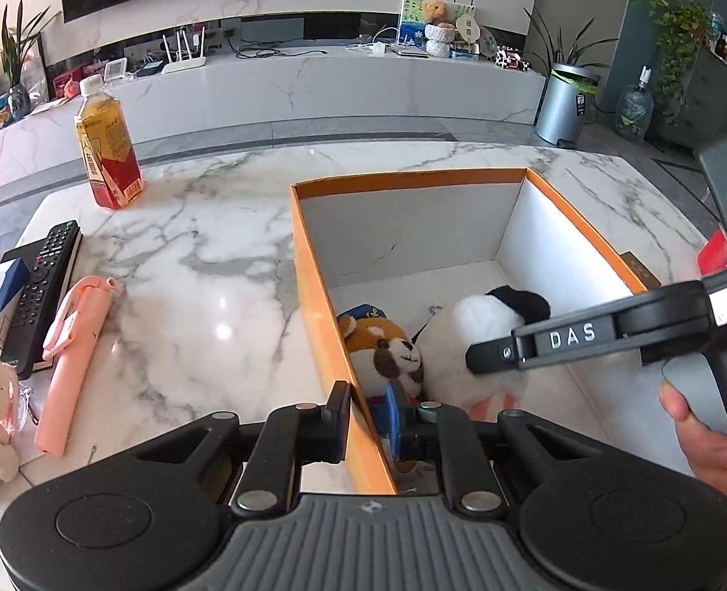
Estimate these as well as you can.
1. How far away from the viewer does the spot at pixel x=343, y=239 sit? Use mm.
The camera is 307 mm from the spot at pixel x=343, y=239.
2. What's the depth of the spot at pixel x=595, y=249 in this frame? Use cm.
Estimated at 25.3 cm.
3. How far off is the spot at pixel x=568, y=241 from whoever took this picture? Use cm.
Close to 28.0 cm.
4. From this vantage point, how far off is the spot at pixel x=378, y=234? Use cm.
Approximately 31.3 cm.
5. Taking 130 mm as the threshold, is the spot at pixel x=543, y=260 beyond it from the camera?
Yes.
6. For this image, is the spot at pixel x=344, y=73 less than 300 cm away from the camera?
Yes.
